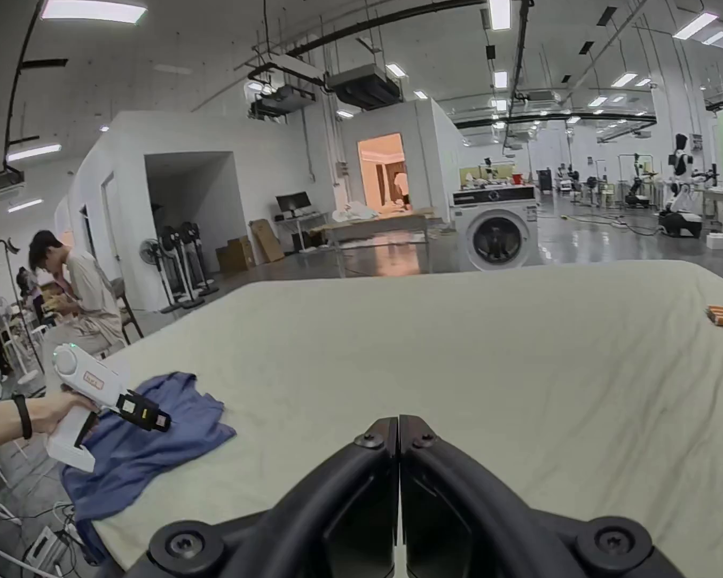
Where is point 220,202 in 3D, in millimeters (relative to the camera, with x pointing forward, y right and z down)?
(5768, -2954, -1769)

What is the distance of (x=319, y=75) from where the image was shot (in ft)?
15.913

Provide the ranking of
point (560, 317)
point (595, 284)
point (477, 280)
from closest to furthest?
point (560, 317) → point (595, 284) → point (477, 280)

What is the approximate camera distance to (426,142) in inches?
252.19

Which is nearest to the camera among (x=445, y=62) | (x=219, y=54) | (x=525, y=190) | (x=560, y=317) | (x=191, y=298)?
(x=560, y=317)

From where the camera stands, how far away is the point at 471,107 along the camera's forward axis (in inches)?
291.81

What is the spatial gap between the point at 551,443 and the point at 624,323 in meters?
0.396

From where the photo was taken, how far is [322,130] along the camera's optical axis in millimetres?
6539

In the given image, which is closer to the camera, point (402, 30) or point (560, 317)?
point (560, 317)

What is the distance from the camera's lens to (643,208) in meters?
5.359

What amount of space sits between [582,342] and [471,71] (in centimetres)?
950.1

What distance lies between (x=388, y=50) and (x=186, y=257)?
7.436 metres

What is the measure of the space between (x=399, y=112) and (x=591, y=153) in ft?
17.333

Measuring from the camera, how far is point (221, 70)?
248.38 inches

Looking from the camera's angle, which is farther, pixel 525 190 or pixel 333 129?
pixel 333 129

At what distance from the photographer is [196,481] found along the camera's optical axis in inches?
13.86

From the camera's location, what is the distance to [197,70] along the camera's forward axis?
5.919m

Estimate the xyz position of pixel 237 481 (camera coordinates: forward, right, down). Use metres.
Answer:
(0.352, -0.182, 0.265)

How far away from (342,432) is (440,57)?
9.802m

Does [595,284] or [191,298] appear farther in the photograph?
[191,298]

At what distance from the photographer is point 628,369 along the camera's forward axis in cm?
36.1

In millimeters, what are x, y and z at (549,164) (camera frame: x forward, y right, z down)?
(6653, 4975, -3411)

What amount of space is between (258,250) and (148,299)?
2.477 metres
